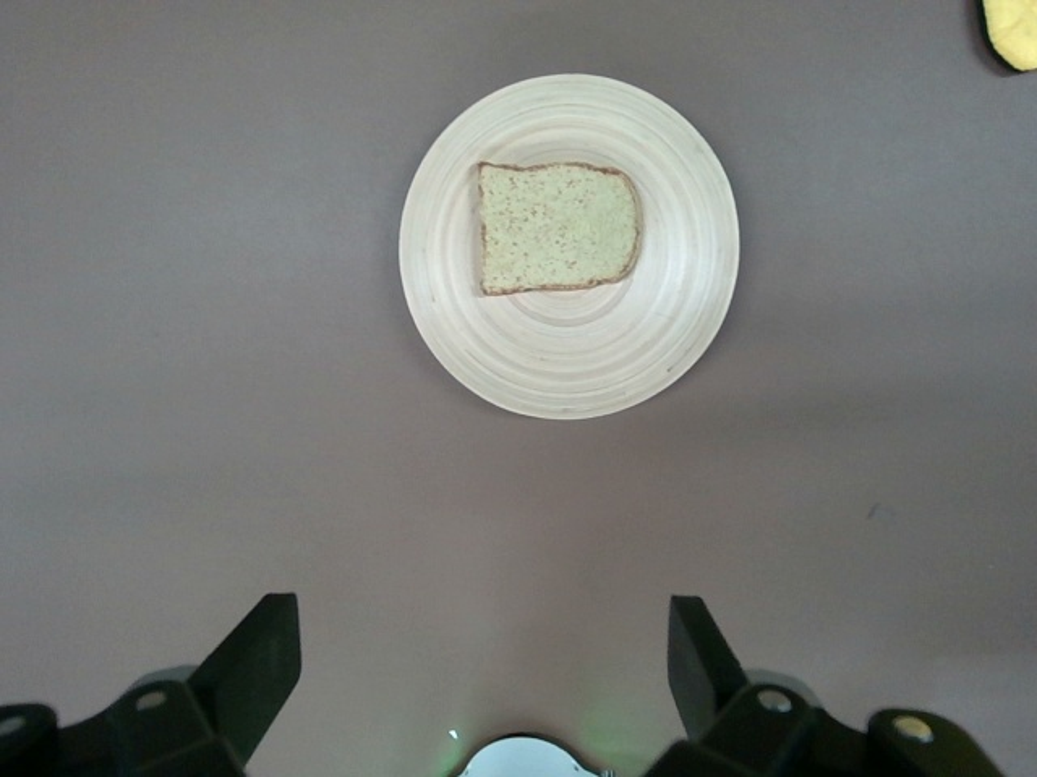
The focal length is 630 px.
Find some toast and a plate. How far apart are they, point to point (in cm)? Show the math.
Toast: pixel (558, 229), depth ≈ 56.2 cm
Plate: pixel (567, 363), depth ≈ 59.6 cm
Gap in the image plane ≈ 11.9 cm
Depth gap = 59.6 - 56.2 = 3.4 cm
Distance = √(gap in the image plane² + depth gap²) = √(11.9² + 3.4²) = 12.4 cm
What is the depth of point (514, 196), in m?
0.555
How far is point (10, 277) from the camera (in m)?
0.627
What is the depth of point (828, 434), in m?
0.621
